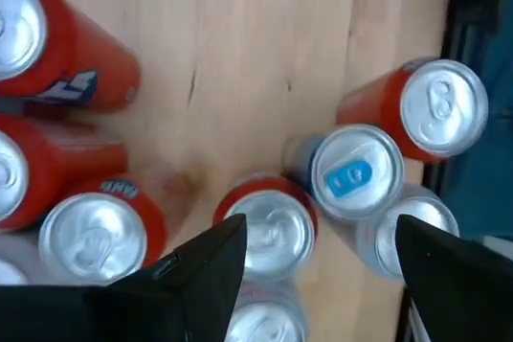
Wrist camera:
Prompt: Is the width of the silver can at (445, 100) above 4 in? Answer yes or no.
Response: no

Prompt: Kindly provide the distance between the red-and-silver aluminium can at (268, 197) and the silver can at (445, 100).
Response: The red-and-silver aluminium can at (268, 197) and the silver can at (445, 100) sit about 4.6 in from each other.

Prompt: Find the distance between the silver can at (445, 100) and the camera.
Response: The estimated depth of the silver can at (445, 100) from the camera is 7.0 in.

